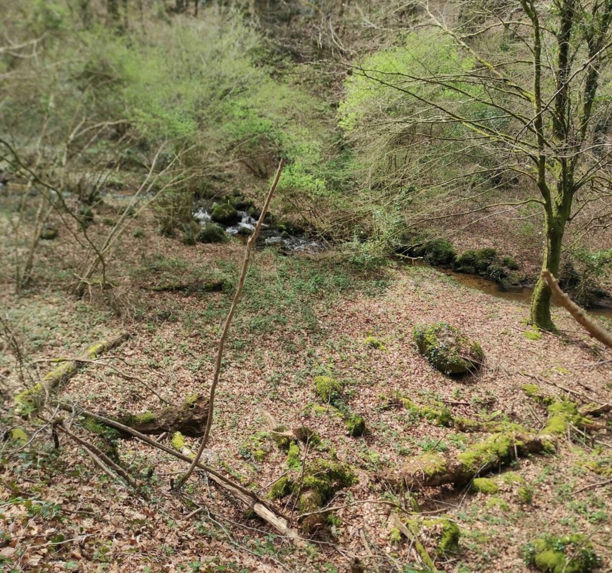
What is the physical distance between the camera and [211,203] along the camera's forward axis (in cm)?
1872

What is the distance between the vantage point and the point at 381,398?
725cm

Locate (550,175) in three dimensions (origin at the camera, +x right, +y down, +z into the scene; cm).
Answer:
(636, -289, 955)

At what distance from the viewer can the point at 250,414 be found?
6684 mm

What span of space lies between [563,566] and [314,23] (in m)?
22.7

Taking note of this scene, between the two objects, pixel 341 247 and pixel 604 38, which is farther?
pixel 341 247

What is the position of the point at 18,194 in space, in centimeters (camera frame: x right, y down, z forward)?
(-1117, -357, 1430)

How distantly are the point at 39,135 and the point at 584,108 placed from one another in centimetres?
1564

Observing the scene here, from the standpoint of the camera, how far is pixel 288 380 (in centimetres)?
780

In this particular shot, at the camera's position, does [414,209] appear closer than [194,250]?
Yes

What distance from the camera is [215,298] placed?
10.5 meters

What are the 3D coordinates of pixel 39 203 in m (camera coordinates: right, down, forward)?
(-8.58, -2.68, 11.85)

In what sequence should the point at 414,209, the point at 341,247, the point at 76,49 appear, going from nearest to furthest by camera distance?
the point at 414,209, the point at 341,247, the point at 76,49

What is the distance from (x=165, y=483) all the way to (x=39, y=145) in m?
8.63

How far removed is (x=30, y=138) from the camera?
460 inches

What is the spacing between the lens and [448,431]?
6.34 metres

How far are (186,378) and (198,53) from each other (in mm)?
14677

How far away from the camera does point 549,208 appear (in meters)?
8.23

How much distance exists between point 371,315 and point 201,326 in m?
4.69

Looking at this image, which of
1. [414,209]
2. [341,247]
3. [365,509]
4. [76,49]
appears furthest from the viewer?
[76,49]

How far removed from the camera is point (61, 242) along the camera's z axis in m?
12.5

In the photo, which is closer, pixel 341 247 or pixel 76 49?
pixel 341 247

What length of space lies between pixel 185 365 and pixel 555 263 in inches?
342
